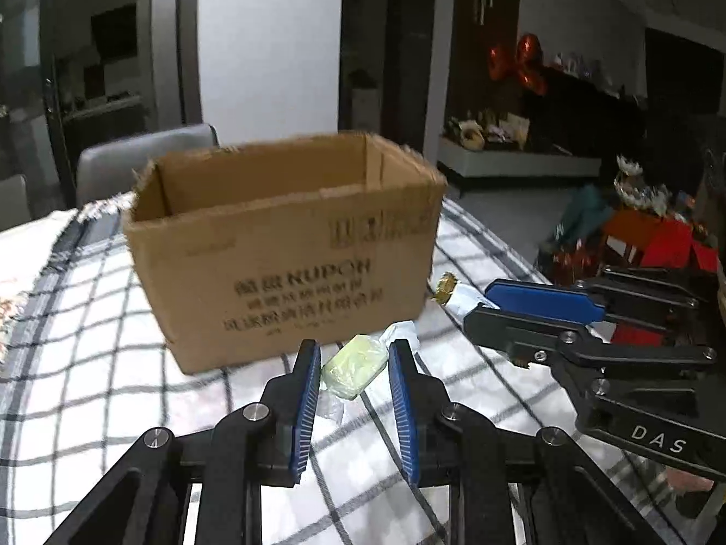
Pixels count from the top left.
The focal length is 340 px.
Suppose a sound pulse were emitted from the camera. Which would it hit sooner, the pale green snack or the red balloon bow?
The pale green snack.
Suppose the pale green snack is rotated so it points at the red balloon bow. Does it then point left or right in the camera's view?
Right.
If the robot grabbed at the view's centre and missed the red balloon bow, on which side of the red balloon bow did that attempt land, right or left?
Left.
